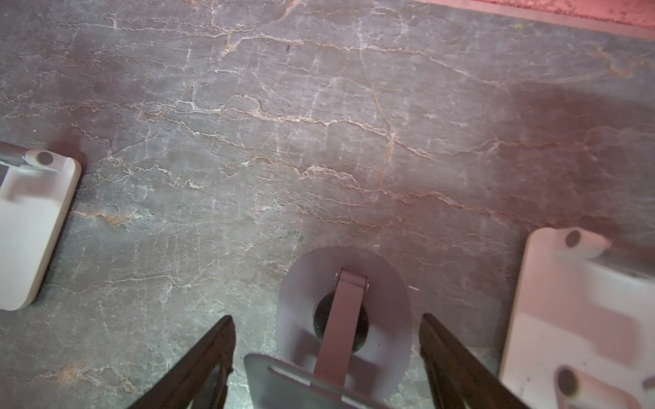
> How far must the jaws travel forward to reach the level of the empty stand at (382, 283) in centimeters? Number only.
4.6
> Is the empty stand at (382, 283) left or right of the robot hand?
right
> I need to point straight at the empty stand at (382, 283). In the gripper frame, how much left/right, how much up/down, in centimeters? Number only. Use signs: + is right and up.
3.6, -2.0
